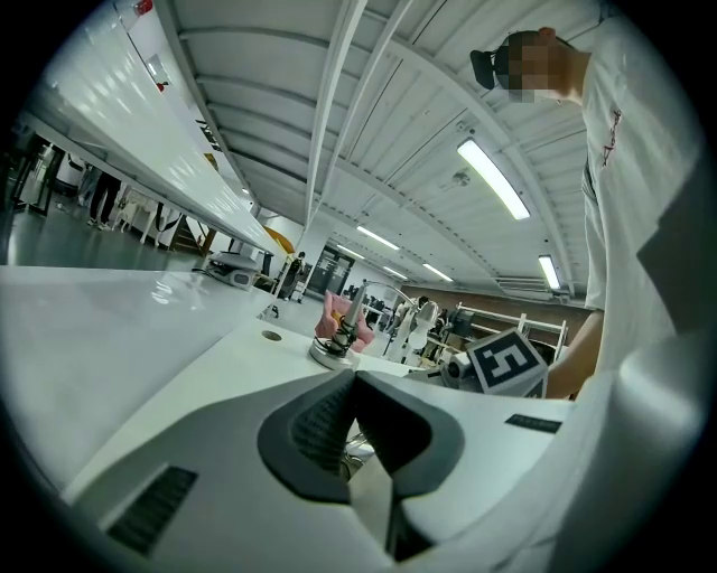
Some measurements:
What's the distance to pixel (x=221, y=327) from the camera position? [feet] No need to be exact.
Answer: It's about 2 feet away.
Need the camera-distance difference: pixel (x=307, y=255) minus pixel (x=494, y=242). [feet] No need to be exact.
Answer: Roughly 5 feet farther from the camera.
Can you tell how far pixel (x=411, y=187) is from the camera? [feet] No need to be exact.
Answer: That's 8 feet.
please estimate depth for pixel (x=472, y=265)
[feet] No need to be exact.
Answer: 13 feet, roughly.
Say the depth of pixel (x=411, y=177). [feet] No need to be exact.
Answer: It's roughly 7 feet from the lens.
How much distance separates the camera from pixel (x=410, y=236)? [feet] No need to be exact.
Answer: About 13 feet.
